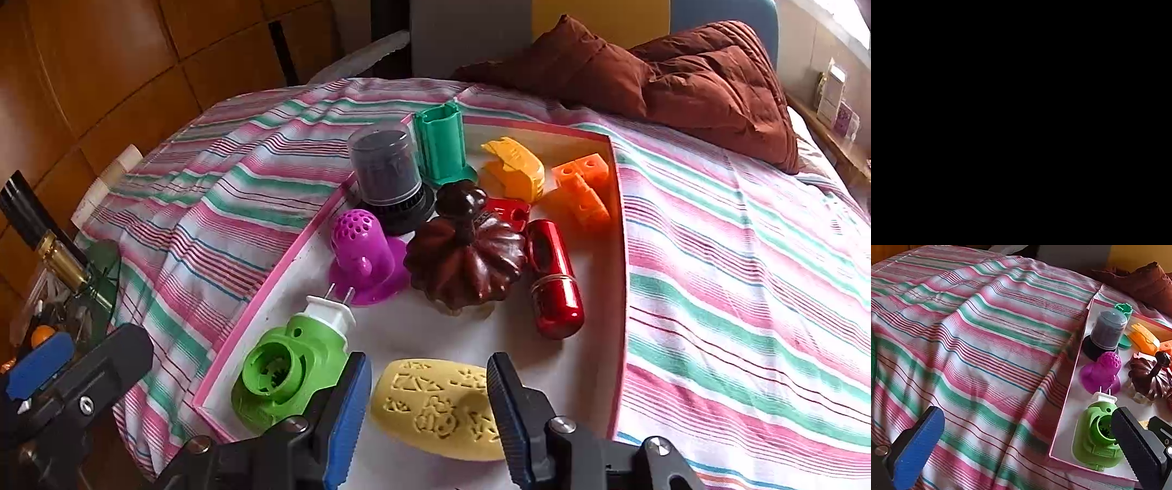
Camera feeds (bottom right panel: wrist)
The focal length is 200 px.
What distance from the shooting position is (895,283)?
40.8 cm

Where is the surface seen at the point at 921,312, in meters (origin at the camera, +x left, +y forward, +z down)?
(0.186, 0.327, -0.098)

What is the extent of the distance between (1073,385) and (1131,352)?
0.432ft

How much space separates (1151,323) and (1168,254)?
2.414 feet

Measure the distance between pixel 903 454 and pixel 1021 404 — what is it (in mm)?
162

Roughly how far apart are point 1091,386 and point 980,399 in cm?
13.3

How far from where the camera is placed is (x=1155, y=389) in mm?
201

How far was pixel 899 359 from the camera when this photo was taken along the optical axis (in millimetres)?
236

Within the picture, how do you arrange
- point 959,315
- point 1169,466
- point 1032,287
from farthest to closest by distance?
point 1032,287 > point 959,315 > point 1169,466

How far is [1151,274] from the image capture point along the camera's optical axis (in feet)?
1.189

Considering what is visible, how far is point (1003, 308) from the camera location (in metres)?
0.350

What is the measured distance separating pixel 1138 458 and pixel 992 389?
0.584ft

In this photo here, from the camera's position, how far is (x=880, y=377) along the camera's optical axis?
0.724 ft

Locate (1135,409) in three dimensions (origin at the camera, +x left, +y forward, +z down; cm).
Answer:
(-14.3, 22.0, 5.5)

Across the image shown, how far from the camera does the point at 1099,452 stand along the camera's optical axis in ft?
0.494

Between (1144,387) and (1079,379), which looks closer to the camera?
(1144,387)

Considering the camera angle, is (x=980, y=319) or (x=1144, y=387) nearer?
(x=1144, y=387)

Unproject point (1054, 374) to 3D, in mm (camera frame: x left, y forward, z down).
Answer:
(-40, 239, 9)

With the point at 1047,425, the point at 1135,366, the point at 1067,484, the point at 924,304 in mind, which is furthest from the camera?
the point at 924,304

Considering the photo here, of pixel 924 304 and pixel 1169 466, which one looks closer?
pixel 1169 466

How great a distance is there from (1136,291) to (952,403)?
1.535 feet

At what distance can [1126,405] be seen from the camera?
223mm

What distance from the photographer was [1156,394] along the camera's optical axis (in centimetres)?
20.0
